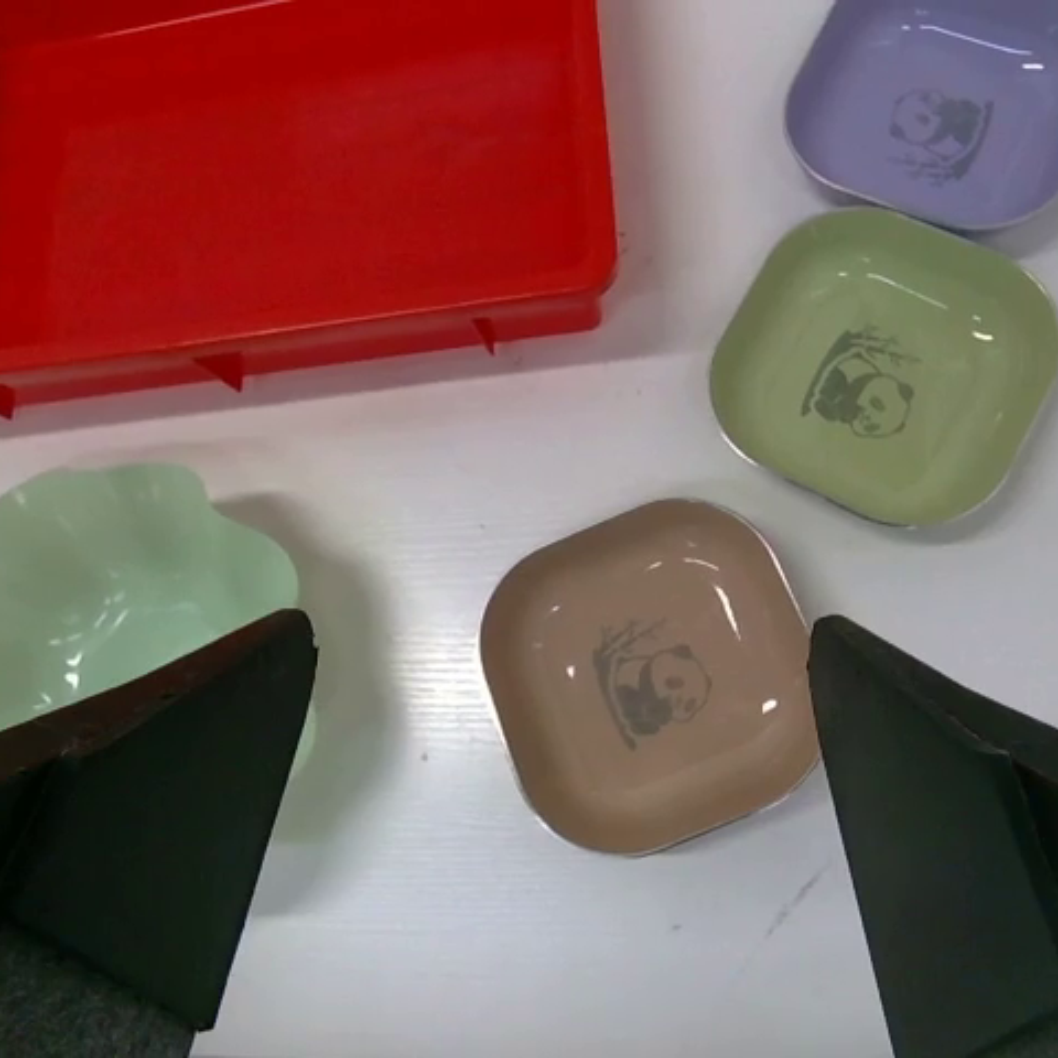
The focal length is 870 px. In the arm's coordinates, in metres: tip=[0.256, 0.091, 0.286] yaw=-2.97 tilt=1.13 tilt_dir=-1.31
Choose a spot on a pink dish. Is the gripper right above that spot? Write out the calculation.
Pink dish: pixel (649, 673)
Going straight down, the gripper lands at: (688, 707)
Error right in the picture ≈ -0.018 m
Error up in the picture ≈ 0.015 m
Picture right, in the arm's axes = (cos(yaw), sin(yaw)) = (cos(-2.97), sin(-2.97)) = (-0.985, -0.171)
Picture up, in the arm's axes = (-sin(yaw), cos(yaw)) = (0.171, -0.985)
Move = error right · picture right + error up · picture up = -0.018 · (-0.985, -0.171) + 0.015 · (0.171, -0.985) = (0.020, -0.012) m
Goal = tip + move = (0.256, 0.091) + (0.020, -0.012) = (0.276, 0.079) m
Distance to move = √(0.020² + (-0.012)²) = 0.023 m
Lined up (within 0.02 m)? 0.023 ≥ 0.02, so no
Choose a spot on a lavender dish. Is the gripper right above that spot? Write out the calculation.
Lavender dish: pixel (951, 100)
Going straight down, the gripper lands at: (688, 707)
Error right in the picture ≈ 0.147 m
Error up in the picture ≈ 0.314 m
Picture right, in the arm's axes = (cos(yaw), sin(yaw)) = (cos(-2.97), sin(-2.97)) = (-0.985, -0.171)
Picture up, in the arm's axes = (-sin(yaw), cos(yaw)) = (0.171, -0.985)
Move = error right · picture right + error up · picture up = 0.147 · (-0.985, -0.171) + 0.314 · (0.171, -0.985) = (-0.091, -0.334) m
Goal = tip + move = (0.256, 0.091) + (-0.091, -0.334) = (0.165, -0.243) m
Distance to move = √((-0.091)² + (-0.334)²) = 0.346 m
Lined up (within 0.02 m)? 0.346 ≥ 0.02, so no
